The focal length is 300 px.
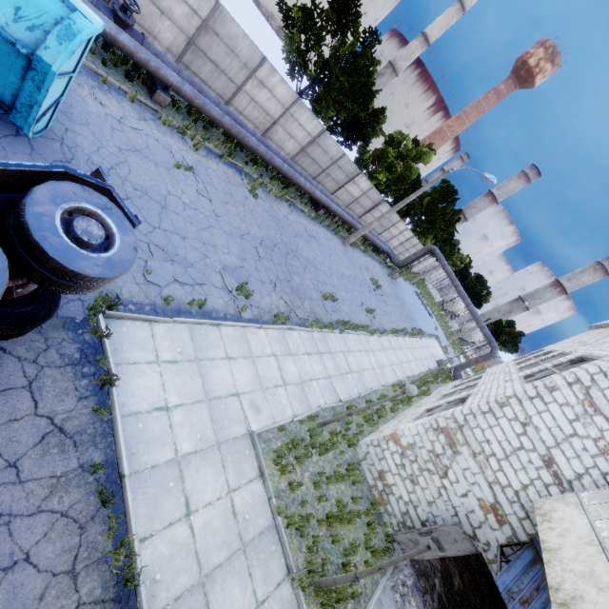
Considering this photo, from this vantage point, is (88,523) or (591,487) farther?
(591,487)

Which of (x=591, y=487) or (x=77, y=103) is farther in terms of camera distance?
(x=77, y=103)

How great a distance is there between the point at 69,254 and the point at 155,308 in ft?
13.1

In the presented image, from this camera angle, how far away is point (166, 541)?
5.13 metres

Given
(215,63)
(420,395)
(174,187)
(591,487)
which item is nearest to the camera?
(591,487)

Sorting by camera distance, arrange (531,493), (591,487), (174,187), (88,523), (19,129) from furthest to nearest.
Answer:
(174,187), (531,493), (591,487), (19,129), (88,523)

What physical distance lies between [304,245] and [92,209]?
1356 centimetres

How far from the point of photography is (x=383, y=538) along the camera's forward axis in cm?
975

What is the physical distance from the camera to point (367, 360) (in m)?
16.1

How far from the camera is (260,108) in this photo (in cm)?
1680

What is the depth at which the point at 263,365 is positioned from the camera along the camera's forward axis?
9.29 m

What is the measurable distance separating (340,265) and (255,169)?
26.7 feet

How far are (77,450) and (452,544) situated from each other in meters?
10.0

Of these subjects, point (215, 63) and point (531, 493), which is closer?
point (531, 493)

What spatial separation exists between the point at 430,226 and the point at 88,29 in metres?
39.1

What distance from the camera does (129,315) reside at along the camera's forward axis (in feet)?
21.3

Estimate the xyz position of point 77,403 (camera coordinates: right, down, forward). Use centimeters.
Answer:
(-381, 167, 511)

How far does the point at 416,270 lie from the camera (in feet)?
170

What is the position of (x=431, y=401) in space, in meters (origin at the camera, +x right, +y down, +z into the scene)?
(6.77, 5.14, 16.22)

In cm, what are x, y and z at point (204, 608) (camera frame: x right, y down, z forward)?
(-168, 508, 509)

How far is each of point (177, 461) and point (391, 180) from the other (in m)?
33.0

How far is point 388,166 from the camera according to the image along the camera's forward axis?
92.3ft

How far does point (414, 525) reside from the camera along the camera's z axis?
9.70 metres
